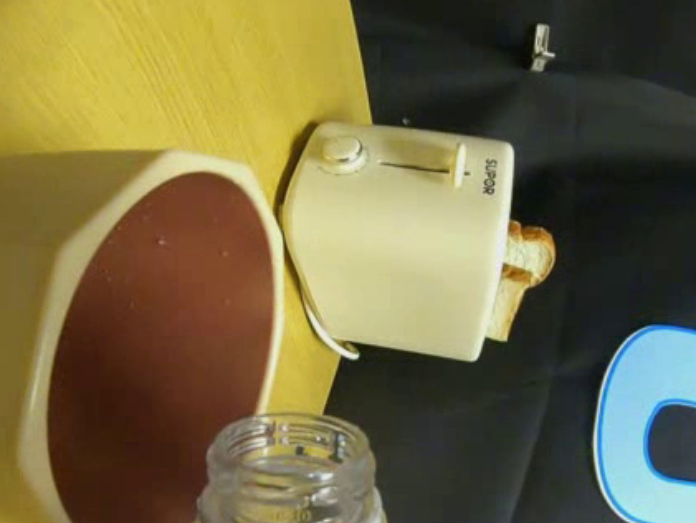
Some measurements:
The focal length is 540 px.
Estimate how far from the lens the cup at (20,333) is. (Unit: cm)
The cup at (20,333) sits about 5.0 cm away.
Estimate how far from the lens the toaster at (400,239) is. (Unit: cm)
The toaster at (400,239) sits about 36.4 cm away.
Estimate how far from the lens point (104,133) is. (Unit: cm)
Point (104,133) sits about 21.2 cm away.
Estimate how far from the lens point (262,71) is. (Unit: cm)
Point (262,71) sits about 35.2 cm away.
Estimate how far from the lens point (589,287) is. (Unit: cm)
Point (589,287) sits about 69.1 cm away.
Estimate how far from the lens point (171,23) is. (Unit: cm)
Point (171,23) sits about 24.5 cm away.
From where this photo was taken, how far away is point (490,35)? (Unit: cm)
Roughly 95.6 cm from the viewpoint.
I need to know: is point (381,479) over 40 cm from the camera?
yes
